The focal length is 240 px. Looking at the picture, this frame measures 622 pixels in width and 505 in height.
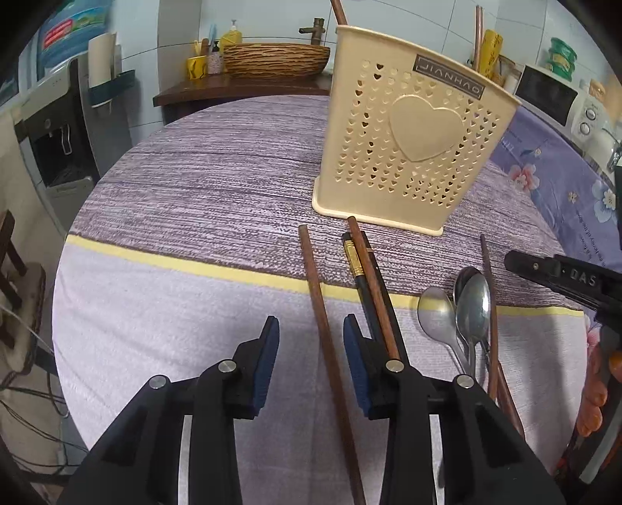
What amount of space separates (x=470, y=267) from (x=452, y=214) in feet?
0.348

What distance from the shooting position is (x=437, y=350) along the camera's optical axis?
14.0 centimetres

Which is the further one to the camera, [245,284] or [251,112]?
[251,112]

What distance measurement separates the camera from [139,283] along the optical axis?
0.140m

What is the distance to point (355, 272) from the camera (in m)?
0.165

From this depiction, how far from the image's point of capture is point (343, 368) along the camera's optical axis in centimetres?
12.8

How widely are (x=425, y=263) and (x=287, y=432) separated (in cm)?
16.5

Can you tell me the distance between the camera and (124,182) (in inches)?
8.08

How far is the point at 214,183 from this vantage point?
0.714 ft

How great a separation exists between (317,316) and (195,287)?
0.273 ft

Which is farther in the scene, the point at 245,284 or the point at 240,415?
the point at 245,284

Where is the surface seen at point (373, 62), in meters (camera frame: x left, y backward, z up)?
(-0.036, -0.101, 0.117)

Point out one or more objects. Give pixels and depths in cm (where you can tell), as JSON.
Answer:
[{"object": "water dispenser", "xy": [58, 128]}, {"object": "cream perforated utensil holder", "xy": [412, 136], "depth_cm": 13.8}, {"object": "gold band", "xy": [358, 268]}, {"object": "microwave", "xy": [556, 97]}, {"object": "brown chopstick", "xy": [323, 323], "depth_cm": 14.3}, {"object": "wicker basin", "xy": [276, 58], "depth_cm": 51.8}]

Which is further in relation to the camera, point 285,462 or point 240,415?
point 285,462

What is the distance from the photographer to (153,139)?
0.276m

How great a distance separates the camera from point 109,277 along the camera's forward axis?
13.7cm

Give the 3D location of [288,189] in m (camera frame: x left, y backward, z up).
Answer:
(0.022, -0.223, 0.069)

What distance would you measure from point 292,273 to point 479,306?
0.140 meters
